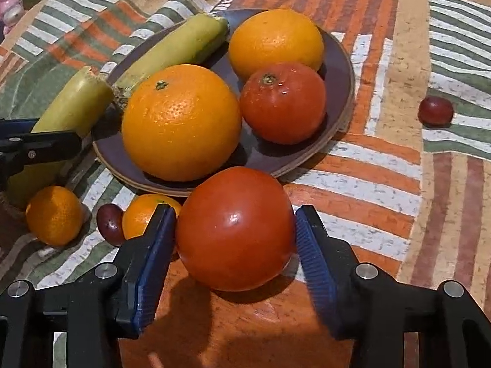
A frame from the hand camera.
closer to camera: the smaller tomato seen at (x=284, y=99) or the small dark red fruit seen at (x=434, y=112)? Return JSON. -> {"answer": "smaller tomato"}
Does a 0.065 metres opening suffice to grasp the smaller tomato seen at (x=284, y=99) across its width? Return JSON. -> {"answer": true}
Need the closer of the plate and the large tomato seen at (x=235, y=225) to the camera. Return JSON. -> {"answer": "large tomato"}
